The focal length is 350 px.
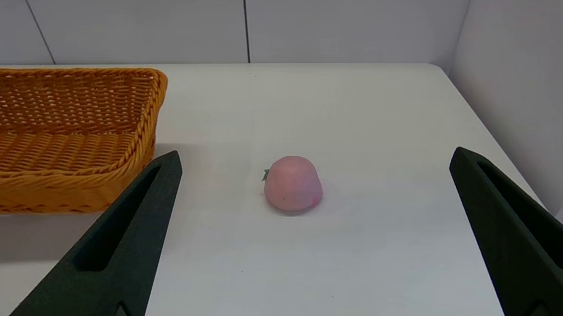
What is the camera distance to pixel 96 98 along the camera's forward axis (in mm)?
454

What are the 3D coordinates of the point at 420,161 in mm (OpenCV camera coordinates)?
(176, 5, 448)

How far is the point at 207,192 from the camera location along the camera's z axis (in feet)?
1.342

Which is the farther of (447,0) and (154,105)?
(447,0)

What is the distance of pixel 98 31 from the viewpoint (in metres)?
0.685

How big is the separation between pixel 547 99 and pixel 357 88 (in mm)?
273

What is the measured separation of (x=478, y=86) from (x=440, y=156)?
0.753 feet

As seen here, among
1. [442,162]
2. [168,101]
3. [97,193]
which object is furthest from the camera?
[168,101]

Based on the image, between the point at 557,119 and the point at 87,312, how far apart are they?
512mm

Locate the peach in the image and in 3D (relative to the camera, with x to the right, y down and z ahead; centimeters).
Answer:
[293, 184], at (1.2, 2.7, 35.0)

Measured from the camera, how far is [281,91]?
0.612 m

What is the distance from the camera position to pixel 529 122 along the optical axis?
0.468m

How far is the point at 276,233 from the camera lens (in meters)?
0.357

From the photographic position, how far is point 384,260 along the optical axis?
1.070ft

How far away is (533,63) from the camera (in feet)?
1.523

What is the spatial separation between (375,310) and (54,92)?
1.479 feet

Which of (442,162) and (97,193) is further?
(442,162)

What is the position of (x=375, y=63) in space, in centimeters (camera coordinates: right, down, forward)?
(18.5, -18.7, 70.5)
